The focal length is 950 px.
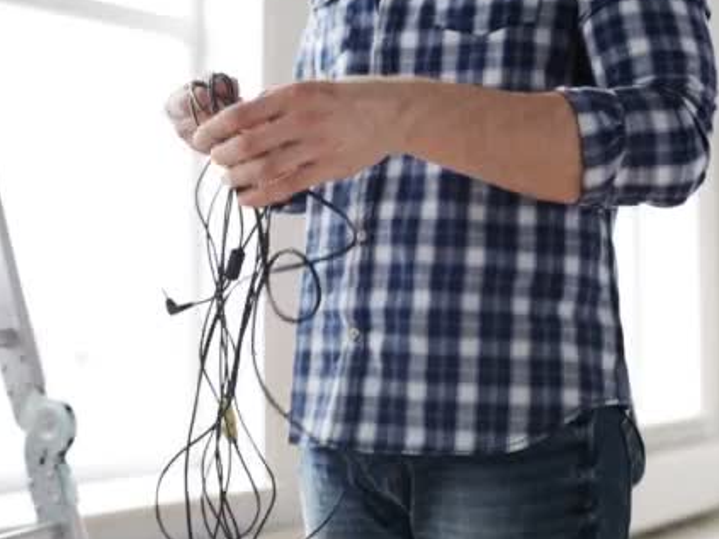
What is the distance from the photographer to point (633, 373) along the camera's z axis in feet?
12.1

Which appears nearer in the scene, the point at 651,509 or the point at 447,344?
the point at 447,344

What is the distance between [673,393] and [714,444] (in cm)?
26

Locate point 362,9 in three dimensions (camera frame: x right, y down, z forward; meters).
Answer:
(0.00, -0.26, 0.96)

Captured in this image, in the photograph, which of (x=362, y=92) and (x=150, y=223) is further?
(x=150, y=223)

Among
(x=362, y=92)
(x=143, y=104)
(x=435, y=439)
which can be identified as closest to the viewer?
(x=362, y=92)

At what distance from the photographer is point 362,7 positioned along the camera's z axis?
0.96m

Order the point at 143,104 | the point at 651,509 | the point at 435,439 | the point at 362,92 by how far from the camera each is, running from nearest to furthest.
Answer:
the point at 362,92 < the point at 435,439 < the point at 143,104 < the point at 651,509

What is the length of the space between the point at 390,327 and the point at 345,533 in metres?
0.20

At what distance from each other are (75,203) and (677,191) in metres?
1.52

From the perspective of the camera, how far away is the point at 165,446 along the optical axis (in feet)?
6.98

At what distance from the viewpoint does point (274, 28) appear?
2.05m

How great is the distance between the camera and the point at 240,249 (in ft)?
3.00

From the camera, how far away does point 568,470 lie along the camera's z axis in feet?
2.67

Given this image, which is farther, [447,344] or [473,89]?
[447,344]

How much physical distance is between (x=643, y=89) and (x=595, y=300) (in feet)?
0.69

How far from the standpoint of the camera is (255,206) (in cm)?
76

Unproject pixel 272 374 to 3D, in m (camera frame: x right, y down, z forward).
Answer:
(-0.18, 0.22, 2.01)

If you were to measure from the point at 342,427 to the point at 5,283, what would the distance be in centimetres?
60

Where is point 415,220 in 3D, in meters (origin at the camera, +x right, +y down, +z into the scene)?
(0.05, -0.05, 0.87)

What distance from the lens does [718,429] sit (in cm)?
351

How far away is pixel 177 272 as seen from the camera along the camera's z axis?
2182 mm

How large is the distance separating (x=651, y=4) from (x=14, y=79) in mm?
1494
